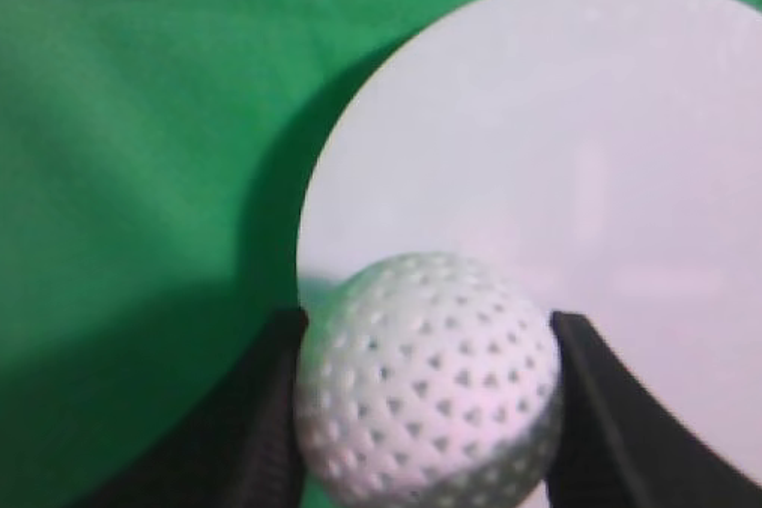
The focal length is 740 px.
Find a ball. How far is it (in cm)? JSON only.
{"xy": [430, 394], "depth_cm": 9.2}
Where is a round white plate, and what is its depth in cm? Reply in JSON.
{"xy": [645, 205], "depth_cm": 15.4}
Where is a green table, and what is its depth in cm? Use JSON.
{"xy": [90, 143], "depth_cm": 19.2}
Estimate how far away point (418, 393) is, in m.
0.09
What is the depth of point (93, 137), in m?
0.19
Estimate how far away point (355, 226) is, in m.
0.16
